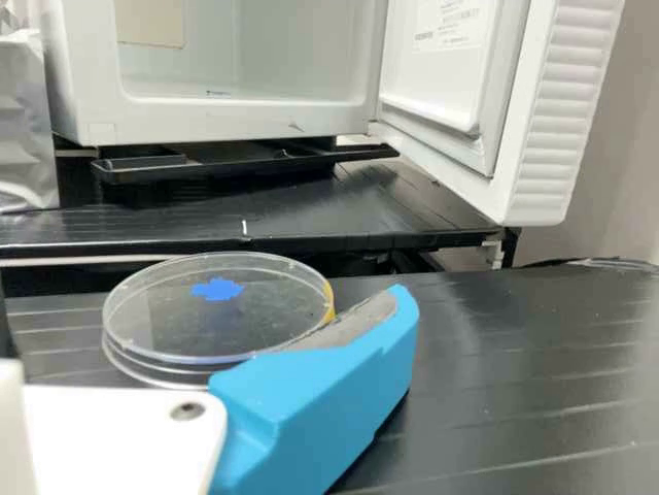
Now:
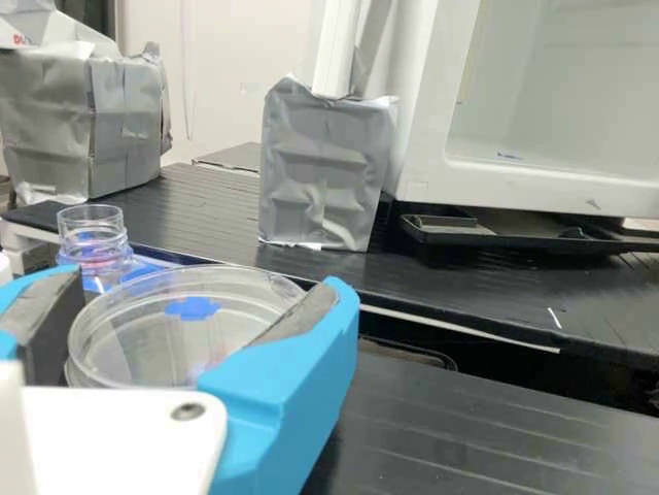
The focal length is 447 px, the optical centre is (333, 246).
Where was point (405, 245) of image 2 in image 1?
[113, 194]
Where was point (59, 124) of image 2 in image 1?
out of view
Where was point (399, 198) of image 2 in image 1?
[83, 144]
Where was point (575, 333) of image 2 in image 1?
[257, 235]
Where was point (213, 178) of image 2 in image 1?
out of view
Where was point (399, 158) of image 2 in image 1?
[66, 98]
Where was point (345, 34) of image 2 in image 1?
out of view
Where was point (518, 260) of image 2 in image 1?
[235, 188]
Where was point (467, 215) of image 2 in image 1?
[174, 152]
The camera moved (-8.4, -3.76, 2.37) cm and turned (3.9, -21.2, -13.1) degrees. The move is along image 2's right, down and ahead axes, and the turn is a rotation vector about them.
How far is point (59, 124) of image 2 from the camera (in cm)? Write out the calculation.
Match in image 1: out of view, so can't triangulate
Depth by eye ≈ 37.0 cm
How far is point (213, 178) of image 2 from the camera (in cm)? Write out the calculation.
Match in image 1: out of view, so can't triangulate
Depth by eye ≈ 51.8 cm
